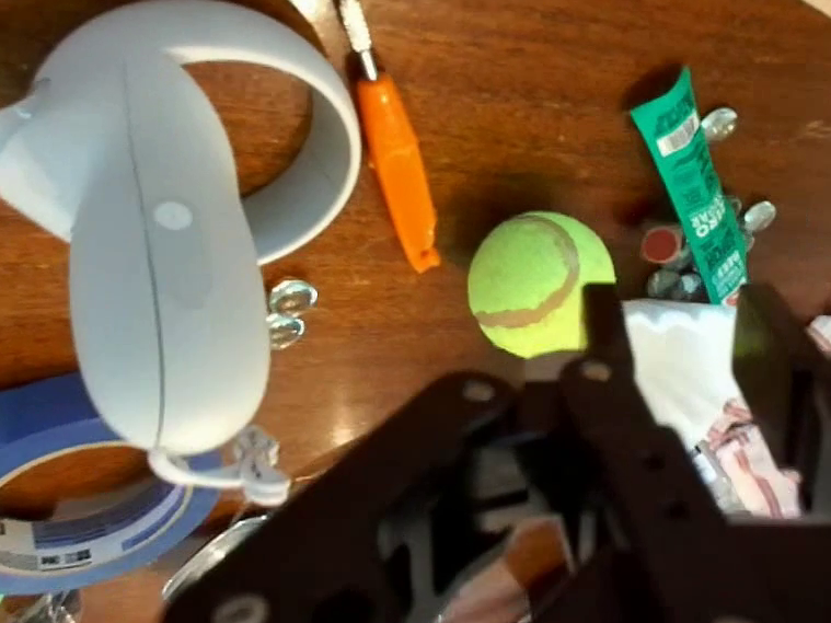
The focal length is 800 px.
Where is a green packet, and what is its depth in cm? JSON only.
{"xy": [695, 181], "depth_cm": 36.6}
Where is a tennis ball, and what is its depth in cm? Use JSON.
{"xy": [537, 280], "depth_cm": 31.5}
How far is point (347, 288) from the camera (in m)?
0.350
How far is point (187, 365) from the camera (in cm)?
17.2
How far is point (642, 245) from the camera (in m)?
0.418
